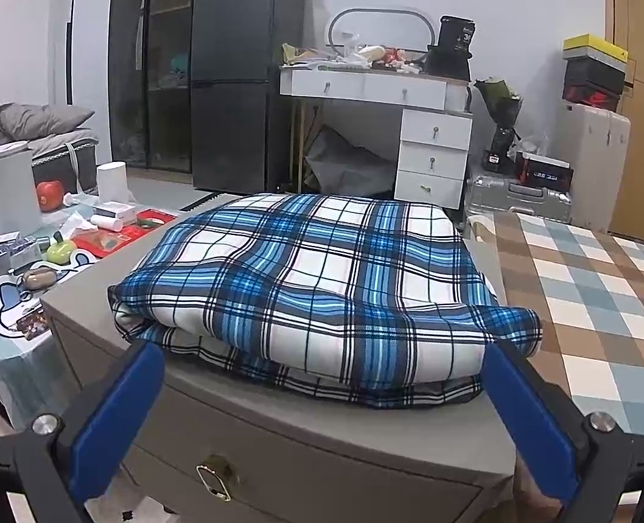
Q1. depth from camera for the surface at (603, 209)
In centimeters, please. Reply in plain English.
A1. That's 133.9 centimetres.

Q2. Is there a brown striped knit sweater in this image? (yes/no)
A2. no

